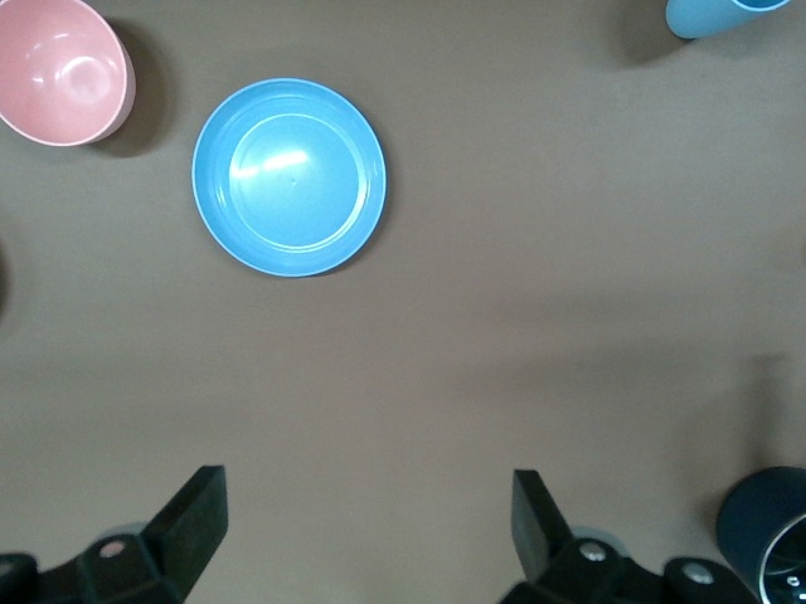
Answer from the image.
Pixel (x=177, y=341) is 0.0 cm above the tabletop.
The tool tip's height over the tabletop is 38.8 cm.
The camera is 53.9 cm above the tabletop.
